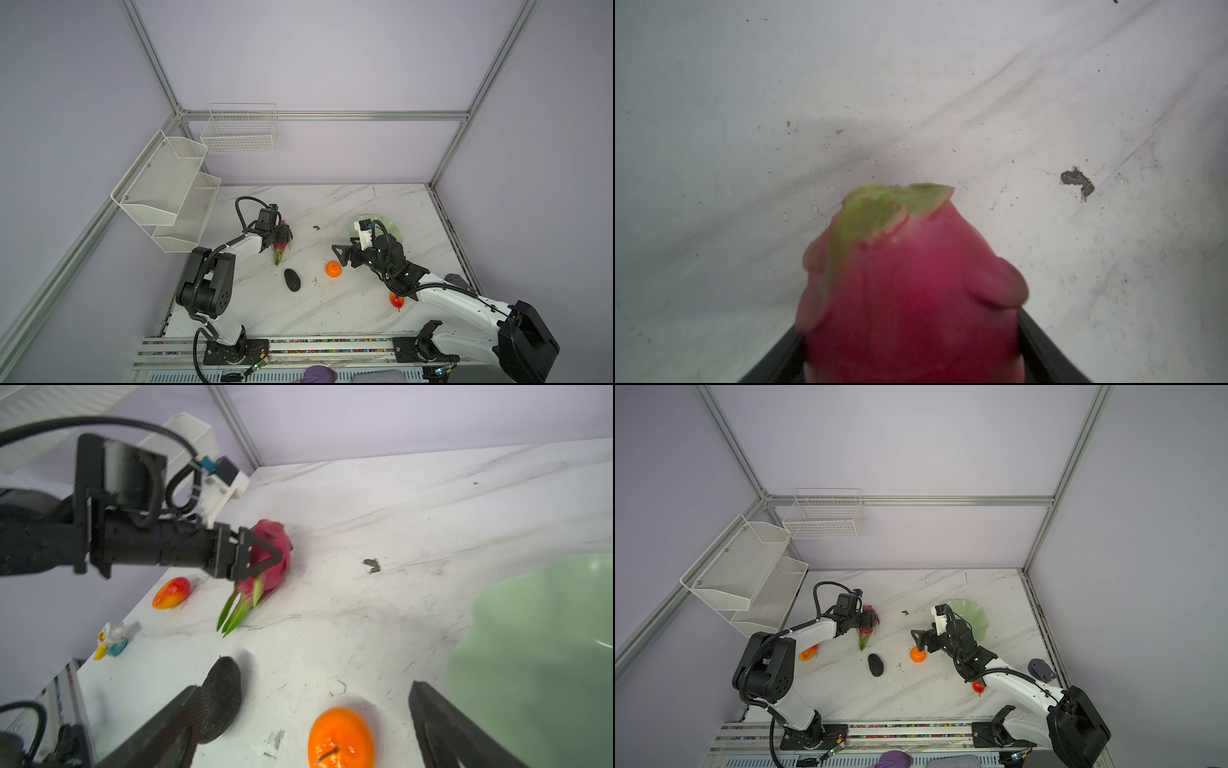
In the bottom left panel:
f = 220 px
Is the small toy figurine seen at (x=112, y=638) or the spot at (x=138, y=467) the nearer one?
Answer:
spot at (x=138, y=467)
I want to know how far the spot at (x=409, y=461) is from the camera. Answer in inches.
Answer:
17.5
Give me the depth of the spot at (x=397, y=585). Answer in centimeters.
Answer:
30.5
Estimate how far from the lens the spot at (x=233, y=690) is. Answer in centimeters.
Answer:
28.2
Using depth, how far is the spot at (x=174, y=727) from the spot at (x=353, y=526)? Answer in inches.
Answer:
14.8
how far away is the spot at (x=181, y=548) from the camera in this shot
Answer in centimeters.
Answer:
26.0
